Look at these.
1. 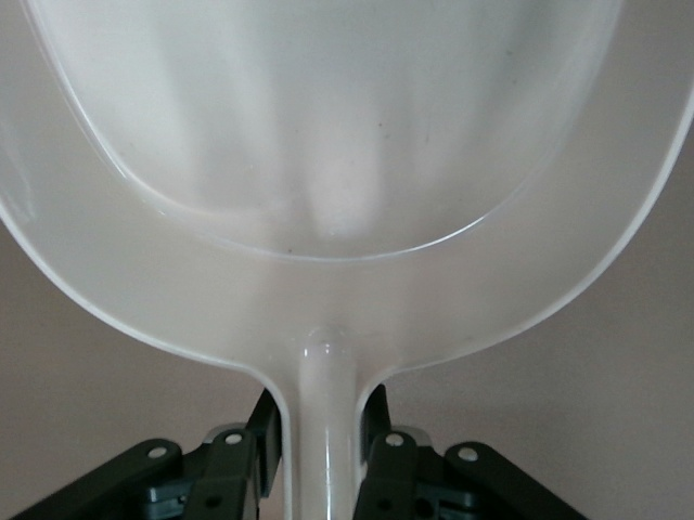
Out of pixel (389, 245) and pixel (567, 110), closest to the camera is pixel (567, 110).
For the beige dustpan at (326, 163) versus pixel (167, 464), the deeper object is the beige dustpan at (326, 163).
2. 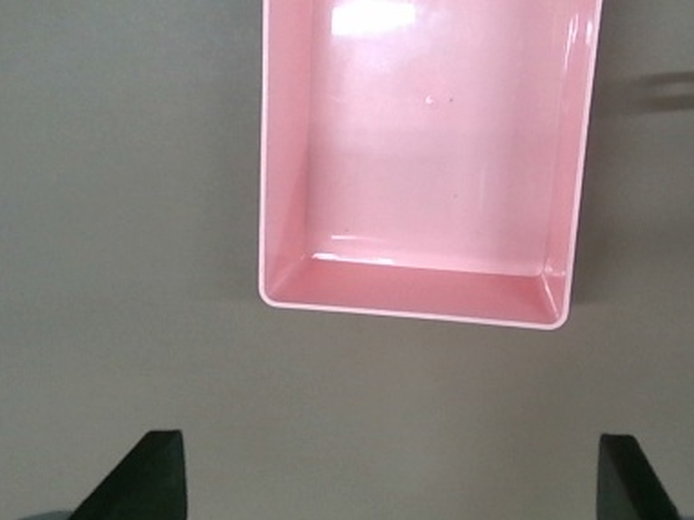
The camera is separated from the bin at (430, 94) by 59.5 cm.
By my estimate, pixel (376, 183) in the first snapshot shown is 17.0 cm from the camera.
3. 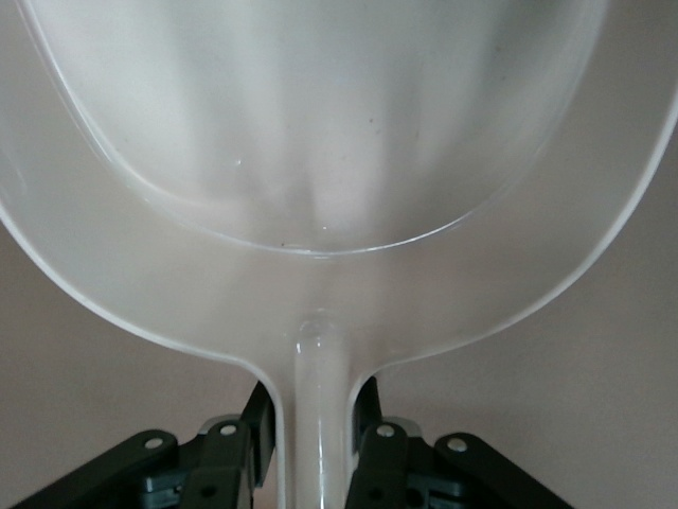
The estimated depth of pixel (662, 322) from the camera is 20.2 cm.
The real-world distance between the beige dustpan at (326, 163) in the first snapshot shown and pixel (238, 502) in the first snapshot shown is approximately 12.2 cm.
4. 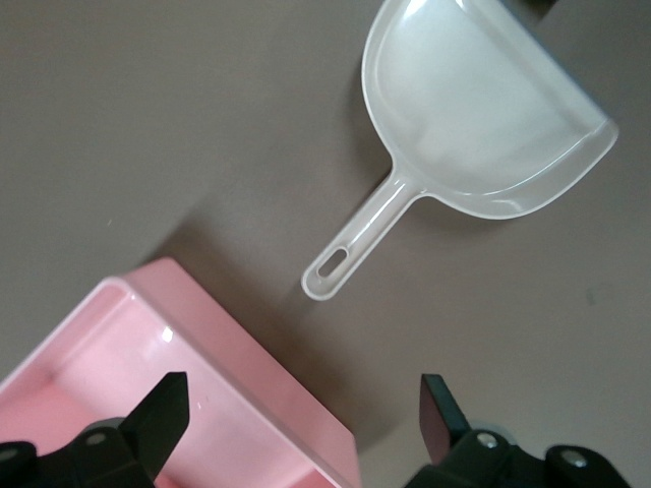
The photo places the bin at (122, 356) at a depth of 44.4 cm.
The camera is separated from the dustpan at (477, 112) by 36.4 cm.
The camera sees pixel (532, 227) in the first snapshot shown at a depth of 14.8 cm.
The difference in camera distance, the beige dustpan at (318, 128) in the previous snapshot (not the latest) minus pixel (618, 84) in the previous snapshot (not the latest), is 3.3 cm.
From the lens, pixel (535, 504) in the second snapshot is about 68.8 cm away.
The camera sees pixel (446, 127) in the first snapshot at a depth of 16.1 cm.
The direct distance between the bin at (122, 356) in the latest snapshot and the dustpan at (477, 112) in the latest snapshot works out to 45.5 cm.
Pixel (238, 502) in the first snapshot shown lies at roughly 8.6 cm from the camera.
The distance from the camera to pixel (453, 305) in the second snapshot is 56.9 cm.
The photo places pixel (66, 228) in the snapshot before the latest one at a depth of 14.1 cm.
